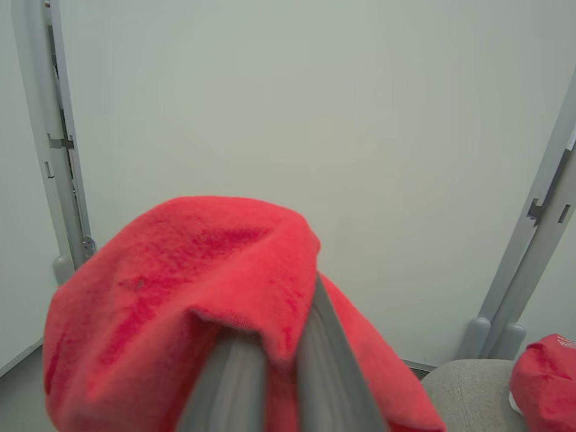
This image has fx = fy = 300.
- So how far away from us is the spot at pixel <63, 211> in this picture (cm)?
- It's roughly 65.4 cm from the lens.
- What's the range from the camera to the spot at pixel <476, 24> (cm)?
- Roughly 45.8 cm.
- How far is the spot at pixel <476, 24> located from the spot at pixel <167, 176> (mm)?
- Straight line: 634 mm.
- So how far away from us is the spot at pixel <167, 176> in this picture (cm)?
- It's 64.9 cm away.
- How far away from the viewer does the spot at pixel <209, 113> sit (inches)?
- Somewhere near 22.8 in.
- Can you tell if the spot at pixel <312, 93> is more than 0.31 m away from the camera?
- yep
